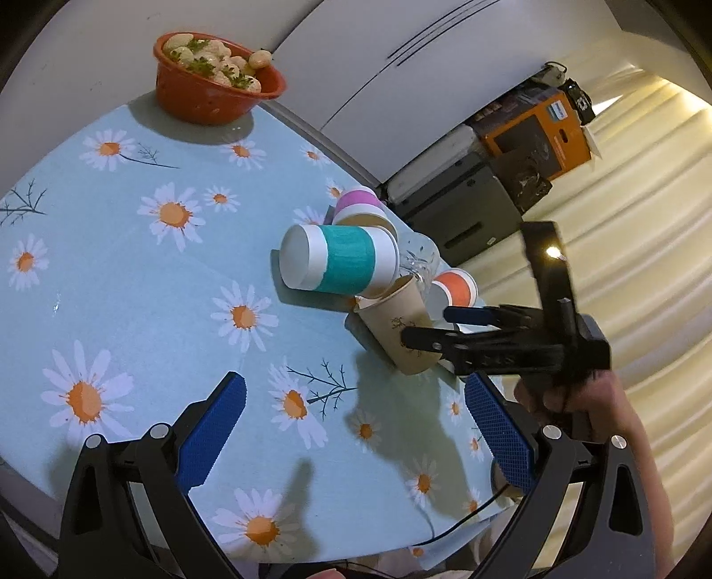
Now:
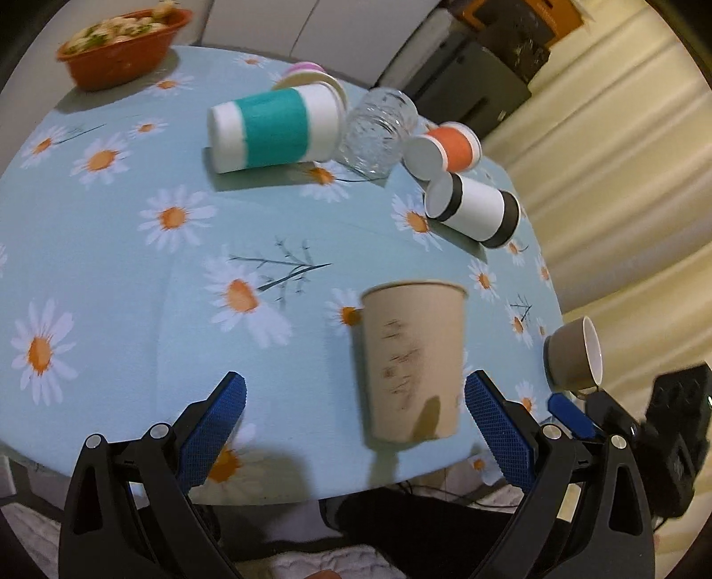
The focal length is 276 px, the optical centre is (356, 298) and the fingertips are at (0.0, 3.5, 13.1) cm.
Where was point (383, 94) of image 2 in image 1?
[420, 243]
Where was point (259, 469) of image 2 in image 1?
[292, 537]
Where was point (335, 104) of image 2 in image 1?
[395, 259]
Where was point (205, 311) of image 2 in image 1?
[267, 411]
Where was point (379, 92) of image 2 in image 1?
[417, 238]
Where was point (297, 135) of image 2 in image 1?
[360, 279]
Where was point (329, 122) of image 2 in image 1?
[386, 275]
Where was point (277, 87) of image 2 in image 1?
[348, 219]
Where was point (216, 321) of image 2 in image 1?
[275, 421]
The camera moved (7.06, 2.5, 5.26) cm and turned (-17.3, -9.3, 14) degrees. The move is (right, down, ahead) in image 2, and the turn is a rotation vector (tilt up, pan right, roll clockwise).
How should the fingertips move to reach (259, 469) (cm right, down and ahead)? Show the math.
Match in image 1: (292, 537)
Lens distortion: too large to triangulate
Estimated depth: about 12.5 cm
Right of the camera: about -5.5 cm
Down from the camera: about 9.6 cm
Offset = (right, down, depth) - fingertips = (-5.5, 9.6, 12.5) - (0.0, 3.5, 13.1) = (-5.5, 6.1, -0.6) cm
Between the fingers? no
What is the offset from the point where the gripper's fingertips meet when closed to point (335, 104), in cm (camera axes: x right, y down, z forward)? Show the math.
Match in image 1: (395, 259)
Lens distortion: noticeable, but triangulation still works here
Corrected for the turn = (395, 259) rotated by (17.3, 9.3, -14) degrees = (425, 149)
Disparity in x = 425 - 335 = 90 px
Pixels from centre = 425 - 356 = 69 px
Depth = (focal length * move right - pixels from centre * move ahead) / disparity = (276 * 7.06 - 69 * 5.26) / 90 = (1948.56 - 362.94) / 90 = 1585.62 / 90 = 17.6 cm
Right of the camera: about -1.7 cm
Down from the camera: about -15.1 cm
Offset = (right, down, depth) - fingertips = (-1.7, -15.1, 17.6) - (0.0, 3.5, 13.1) = (-1.7, -18.6, 4.5) cm
Between the fingers? no
